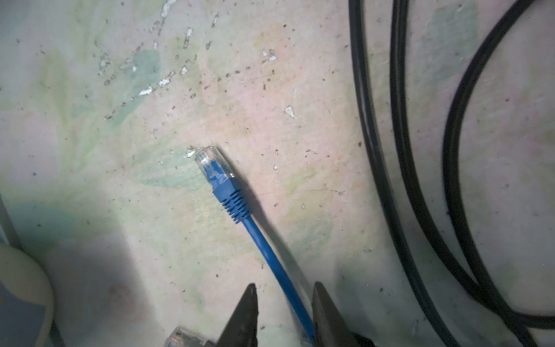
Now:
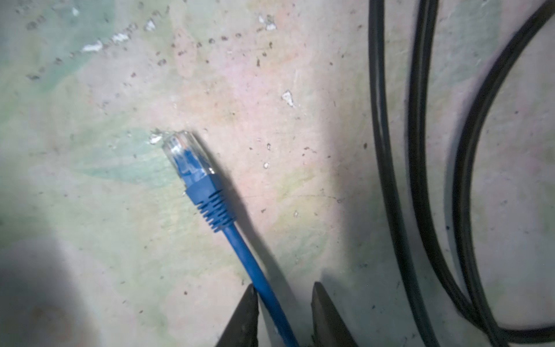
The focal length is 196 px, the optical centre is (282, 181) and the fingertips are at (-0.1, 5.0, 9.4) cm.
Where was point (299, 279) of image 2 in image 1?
[309, 264]
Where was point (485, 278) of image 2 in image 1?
[494, 262]
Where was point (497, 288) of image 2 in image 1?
[510, 272]
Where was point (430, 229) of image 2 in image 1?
[425, 214]
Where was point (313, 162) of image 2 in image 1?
[315, 162]
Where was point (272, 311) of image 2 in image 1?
[287, 293]
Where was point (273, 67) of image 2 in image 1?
[276, 88]
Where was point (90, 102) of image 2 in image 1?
[145, 131]
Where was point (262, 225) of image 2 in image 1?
[275, 217]
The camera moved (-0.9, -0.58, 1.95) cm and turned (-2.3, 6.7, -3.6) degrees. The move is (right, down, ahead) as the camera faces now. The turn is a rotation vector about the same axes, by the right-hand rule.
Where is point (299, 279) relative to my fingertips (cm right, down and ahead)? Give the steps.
In image 1: (309, 264)
Lens distortion: small
Corrected for the turn = (309, 264) rotated by (2.3, -6.7, 3.6) degrees = (281, 255)
Disparity in y = 255 − 279 = -24 px
Pixels from centre = 255 − 181 = 74 px
Depth = (focal length × move down − pixels from centre × move ahead) / disparity = (196 × (-0.58) − 74 × 1.95) / (-24) = (-113.68 − 144.3) / (-24) = -257.98 / (-24) = 10.7 cm
Right of the camera ≈ 0.9 cm
Down from the camera ≈ 5.0 cm
Offset = (right, down, depth) − fingertips = (0.9, 5.0, 10.7) − (-0.1, 5.0, 9.4) = (1.0, 0.0, 1.3) cm
Between the fingers? maybe
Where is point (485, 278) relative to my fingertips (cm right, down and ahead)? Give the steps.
In image 1: (494, 262)
Lens distortion: small
Corrected for the turn = (494, 262) rotated by (2.3, -6.7, 3.6) degrees = (443, 256)
Disparity in x = 443 − 485 = -42 px
Pixels from centre = 443 − 282 = 161 px
Depth = (focal length × move right − pixels from centre × move ahead) / disparity = (196 × (-0.9) − 161 × 1.95) / (-42) = (-176.4 − 313.95) / (-42) = -490.35 / (-42) = 11.7 cm
Right of the camera ≈ 12.2 cm
Down from the camera ≈ 5.4 cm
Offset = (right, down, depth) − fingertips = (12.2, 5.4, 11.7) − (-0.1, 5.0, 9.4) = (12.3, 0.4, 2.3) cm
Between the fingers? no
